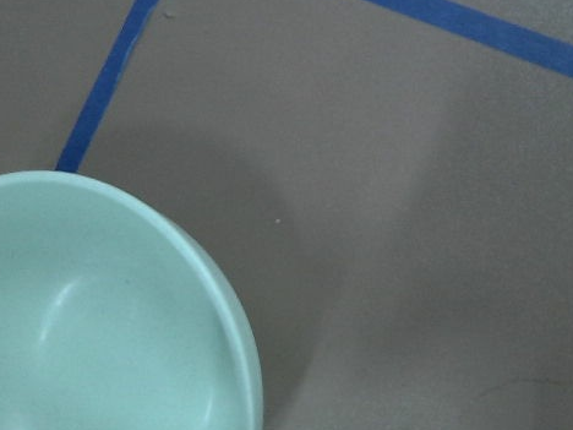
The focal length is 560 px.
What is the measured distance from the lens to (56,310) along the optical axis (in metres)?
0.208

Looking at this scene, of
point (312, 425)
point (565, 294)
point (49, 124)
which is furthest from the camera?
point (49, 124)

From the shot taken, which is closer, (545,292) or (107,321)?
(545,292)

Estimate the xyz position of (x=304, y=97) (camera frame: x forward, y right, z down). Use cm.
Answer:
(20.5, 0.7, -4.3)

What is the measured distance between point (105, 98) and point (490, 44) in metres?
0.148

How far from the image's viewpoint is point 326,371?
198 mm

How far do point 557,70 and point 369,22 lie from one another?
2.62 inches

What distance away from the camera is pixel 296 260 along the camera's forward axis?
203mm

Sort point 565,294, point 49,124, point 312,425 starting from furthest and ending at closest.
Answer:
point 49,124 > point 312,425 > point 565,294

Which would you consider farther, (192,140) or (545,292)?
(192,140)

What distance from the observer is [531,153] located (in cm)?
18.3

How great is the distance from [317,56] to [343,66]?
0.011 meters

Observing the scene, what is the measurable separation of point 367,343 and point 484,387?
40 millimetres

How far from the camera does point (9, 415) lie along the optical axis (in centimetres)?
20.4

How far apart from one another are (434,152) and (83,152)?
0.137m

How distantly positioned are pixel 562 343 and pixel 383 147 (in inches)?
3.40

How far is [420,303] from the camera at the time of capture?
19.0 centimetres

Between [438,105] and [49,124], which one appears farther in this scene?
[49,124]

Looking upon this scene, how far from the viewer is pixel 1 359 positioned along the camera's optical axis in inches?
7.99

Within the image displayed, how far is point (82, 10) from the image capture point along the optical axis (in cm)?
23.3

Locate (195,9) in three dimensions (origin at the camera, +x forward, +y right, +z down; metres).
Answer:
(0.220, -0.035, -0.080)

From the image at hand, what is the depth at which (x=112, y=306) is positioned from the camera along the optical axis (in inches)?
8.15

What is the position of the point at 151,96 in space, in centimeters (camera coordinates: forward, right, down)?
(22.2, -5.3, -4.7)
